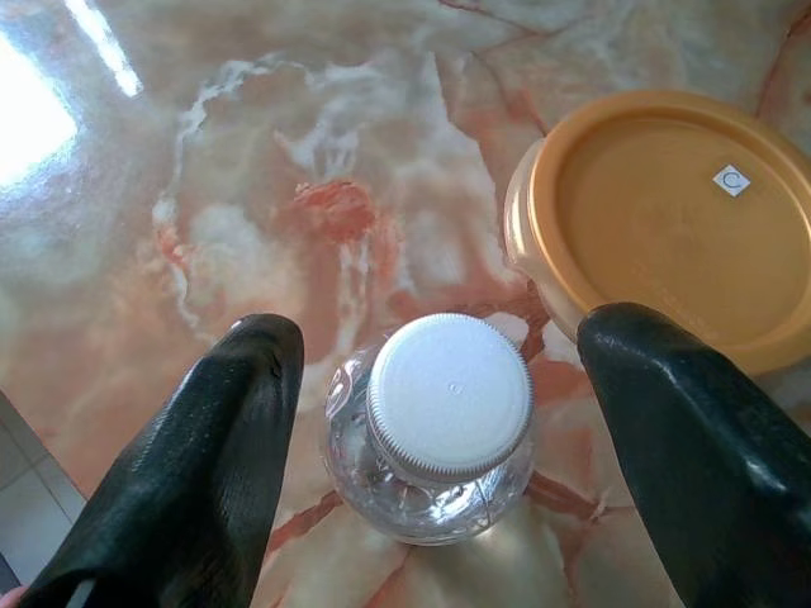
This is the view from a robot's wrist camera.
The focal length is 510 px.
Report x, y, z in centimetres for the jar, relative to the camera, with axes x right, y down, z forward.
(0.3, 2.3, 8.4)
